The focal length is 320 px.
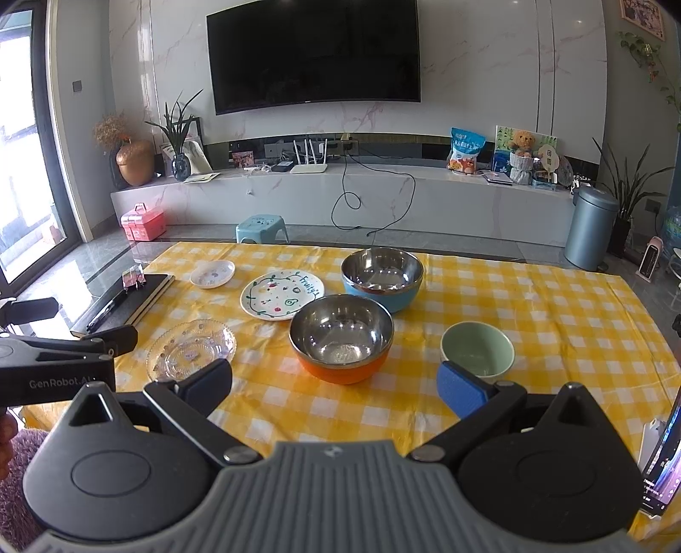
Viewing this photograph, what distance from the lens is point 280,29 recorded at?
1.293 m

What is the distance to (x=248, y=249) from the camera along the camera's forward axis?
0.712 metres

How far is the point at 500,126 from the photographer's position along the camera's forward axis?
1.425 metres

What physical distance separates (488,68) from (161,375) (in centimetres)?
189.0

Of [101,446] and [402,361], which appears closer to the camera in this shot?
[101,446]

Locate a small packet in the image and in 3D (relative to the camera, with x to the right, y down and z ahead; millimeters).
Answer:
(133, 277), at (-435, -20, 586)

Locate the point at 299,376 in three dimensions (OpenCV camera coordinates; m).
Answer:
(-0.049, 0.118, 0.409)

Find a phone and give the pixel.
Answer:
(664,460)

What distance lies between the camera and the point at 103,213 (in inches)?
81.46

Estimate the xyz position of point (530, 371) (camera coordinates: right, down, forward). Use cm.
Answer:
(27.3, 11.9, 37.5)

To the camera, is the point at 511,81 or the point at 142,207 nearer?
the point at 511,81

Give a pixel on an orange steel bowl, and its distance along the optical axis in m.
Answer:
(341,338), 0.411 m

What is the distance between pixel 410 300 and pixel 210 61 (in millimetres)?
1889

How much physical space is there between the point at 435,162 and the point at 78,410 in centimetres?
190.3

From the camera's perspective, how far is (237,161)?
1929 mm

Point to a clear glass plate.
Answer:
[190, 350]

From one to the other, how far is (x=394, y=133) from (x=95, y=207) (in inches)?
91.10

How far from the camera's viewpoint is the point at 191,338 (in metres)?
0.469

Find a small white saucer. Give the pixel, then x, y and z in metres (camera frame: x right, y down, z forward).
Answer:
[211,272], at (-0.259, -0.029, 0.632)

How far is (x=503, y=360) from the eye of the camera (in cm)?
35.8

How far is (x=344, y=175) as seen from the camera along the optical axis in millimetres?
1577

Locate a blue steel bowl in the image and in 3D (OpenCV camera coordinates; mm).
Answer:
(382, 276), at (76, -16, 515)

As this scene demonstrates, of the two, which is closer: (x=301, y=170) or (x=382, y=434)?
(x=382, y=434)
